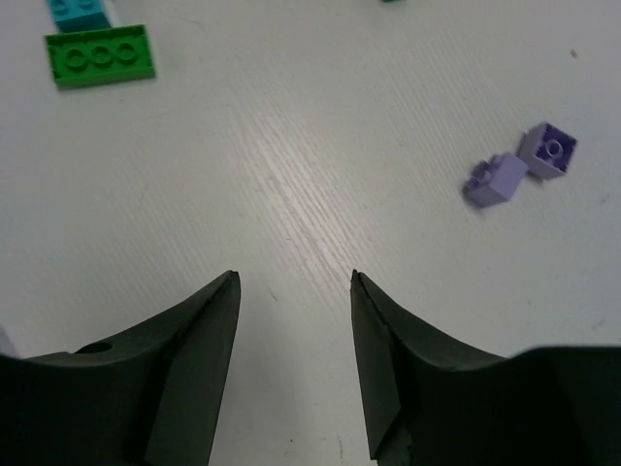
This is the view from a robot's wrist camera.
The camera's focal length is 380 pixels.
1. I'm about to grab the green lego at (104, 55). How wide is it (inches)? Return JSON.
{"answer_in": 1.4}
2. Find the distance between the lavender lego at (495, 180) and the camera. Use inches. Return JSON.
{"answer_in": 10.5}
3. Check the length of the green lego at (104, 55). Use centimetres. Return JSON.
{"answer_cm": 6.4}
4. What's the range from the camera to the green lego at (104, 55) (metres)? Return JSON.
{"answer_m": 0.255}
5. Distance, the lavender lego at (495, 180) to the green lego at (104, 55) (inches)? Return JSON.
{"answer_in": 11.1}
